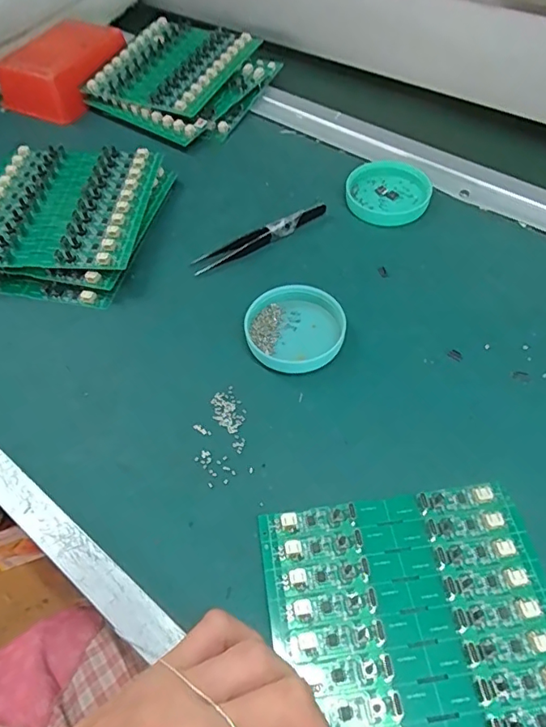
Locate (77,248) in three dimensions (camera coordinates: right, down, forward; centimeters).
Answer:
(-14.4, -8.5, 37.3)

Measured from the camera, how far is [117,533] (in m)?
0.27

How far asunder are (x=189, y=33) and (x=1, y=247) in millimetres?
372

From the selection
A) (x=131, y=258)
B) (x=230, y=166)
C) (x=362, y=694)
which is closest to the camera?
(x=362, y=694)

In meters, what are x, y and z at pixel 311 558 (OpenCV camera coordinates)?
(0.019, 0.099, 0.257)

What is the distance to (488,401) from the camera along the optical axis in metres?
0.31

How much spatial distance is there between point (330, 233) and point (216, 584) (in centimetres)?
27.1

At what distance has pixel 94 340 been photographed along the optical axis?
1.141 ft

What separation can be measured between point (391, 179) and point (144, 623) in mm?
377

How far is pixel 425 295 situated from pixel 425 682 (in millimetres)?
238

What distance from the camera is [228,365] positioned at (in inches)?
12.97

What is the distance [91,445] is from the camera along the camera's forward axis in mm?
304

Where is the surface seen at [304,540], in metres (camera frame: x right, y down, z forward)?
(0.017, 0.091, 0.263)

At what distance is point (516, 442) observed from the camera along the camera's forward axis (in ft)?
0.96

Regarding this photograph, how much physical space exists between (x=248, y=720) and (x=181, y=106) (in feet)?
1.62

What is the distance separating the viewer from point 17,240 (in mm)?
382

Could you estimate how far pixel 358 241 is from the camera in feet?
1.30

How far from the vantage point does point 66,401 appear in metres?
0.32

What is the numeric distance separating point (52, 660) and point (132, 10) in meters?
0.77

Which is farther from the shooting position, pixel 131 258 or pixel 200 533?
pixel 131 258

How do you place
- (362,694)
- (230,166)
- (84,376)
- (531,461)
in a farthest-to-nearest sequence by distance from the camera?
(230,166) > (84,376) > (531,461) > (362,694)

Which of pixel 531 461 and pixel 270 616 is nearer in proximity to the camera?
pixel 270 616

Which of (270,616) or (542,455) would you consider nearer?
(270,616)
